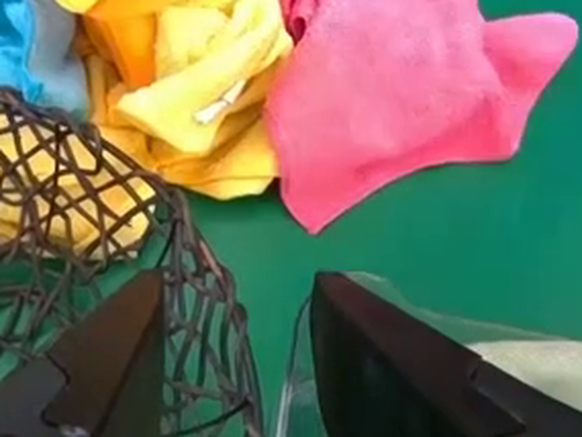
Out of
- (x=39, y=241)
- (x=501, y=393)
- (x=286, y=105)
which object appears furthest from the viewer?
(x=286, y=105)

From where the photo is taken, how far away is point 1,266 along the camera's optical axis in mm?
349

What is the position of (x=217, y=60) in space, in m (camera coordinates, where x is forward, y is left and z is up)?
(0.352, 0.040, 0.085)

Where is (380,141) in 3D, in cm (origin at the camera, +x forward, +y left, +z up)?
(41.4, -5.2, 4.6)

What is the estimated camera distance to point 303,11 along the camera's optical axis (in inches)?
15.80

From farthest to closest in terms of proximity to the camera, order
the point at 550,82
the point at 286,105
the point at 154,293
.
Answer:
the point at 550,82 > the point at 286,105 > the point at 154,293

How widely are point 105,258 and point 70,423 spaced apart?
30.4cm

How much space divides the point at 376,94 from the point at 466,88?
5.6cm

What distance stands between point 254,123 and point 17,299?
0.17 meters

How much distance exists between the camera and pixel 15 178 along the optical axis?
1.048ft

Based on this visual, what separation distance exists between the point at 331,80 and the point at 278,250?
0.10 metres

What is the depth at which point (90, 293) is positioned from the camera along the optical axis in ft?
1.17

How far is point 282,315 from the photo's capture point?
14.98 inches

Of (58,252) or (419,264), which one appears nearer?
(58,252)

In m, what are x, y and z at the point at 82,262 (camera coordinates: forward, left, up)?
(0.347, 0.113, -0.024)

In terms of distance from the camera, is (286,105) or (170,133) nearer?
(170,133)

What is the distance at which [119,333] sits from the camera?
78 mm

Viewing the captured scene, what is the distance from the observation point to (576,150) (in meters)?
0.48

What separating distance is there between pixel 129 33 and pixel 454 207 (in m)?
0.23

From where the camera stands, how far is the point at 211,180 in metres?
0.39

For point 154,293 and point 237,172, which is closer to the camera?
point 154,293

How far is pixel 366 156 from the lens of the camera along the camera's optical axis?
0.41 metres
